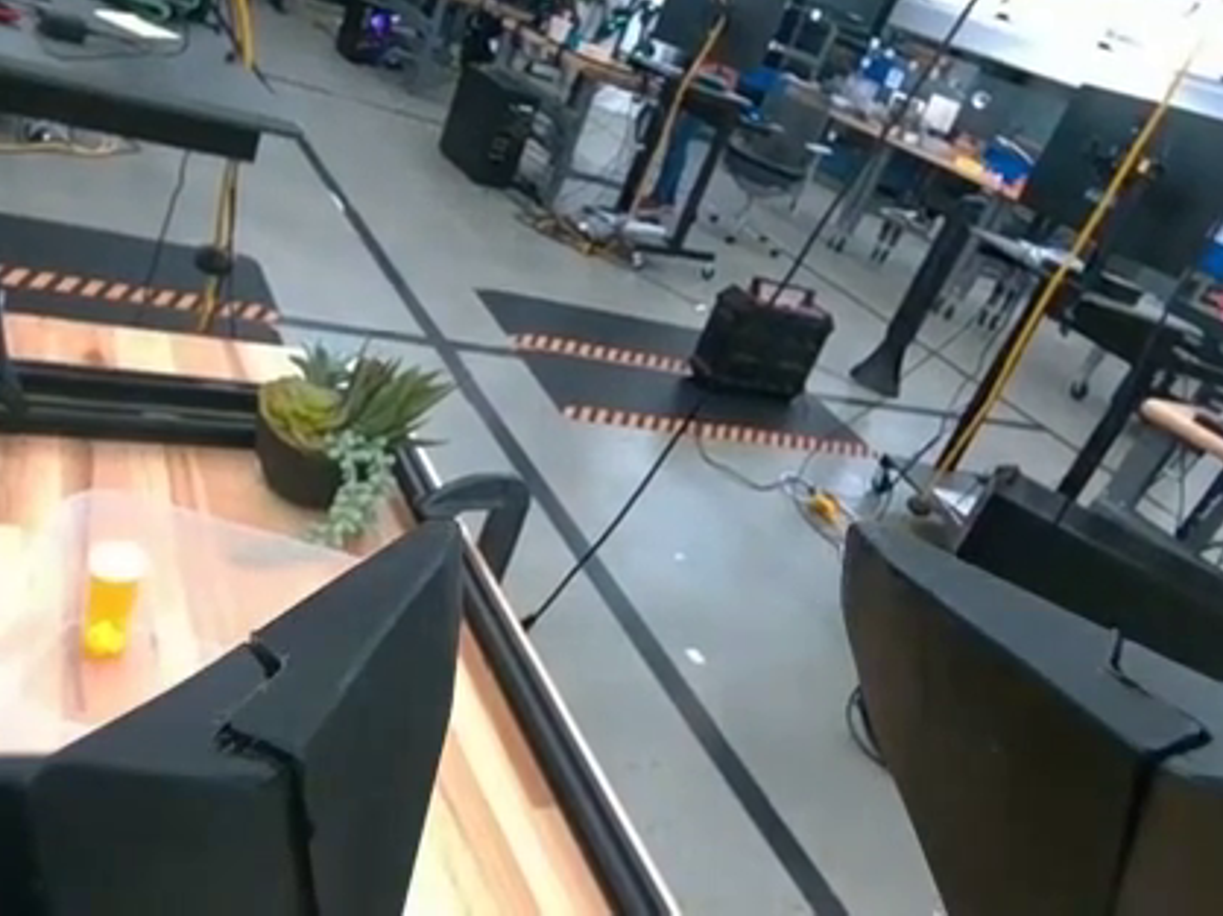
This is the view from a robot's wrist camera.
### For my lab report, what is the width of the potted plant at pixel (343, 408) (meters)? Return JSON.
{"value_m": 0.112}

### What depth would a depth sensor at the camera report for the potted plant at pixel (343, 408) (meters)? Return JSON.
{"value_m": 0.699}

